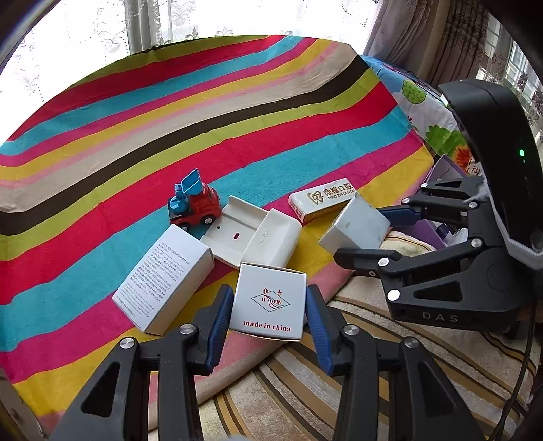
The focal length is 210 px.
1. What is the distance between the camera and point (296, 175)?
25.5 centimeters
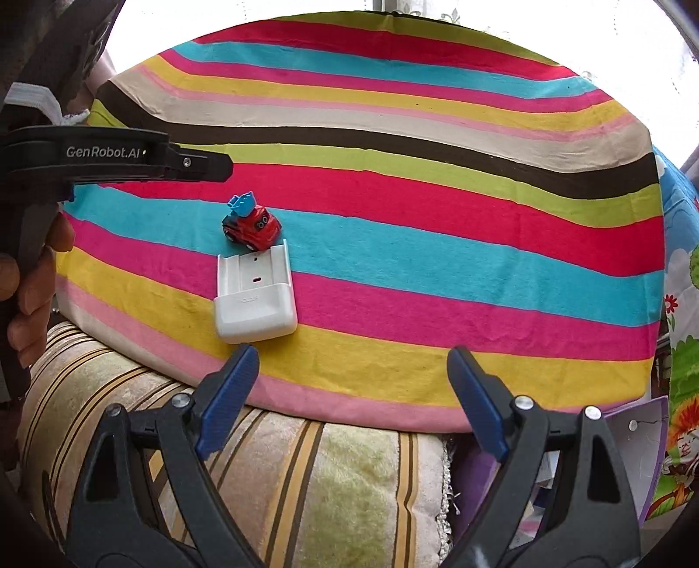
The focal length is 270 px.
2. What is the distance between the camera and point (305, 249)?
23.7 centimeters
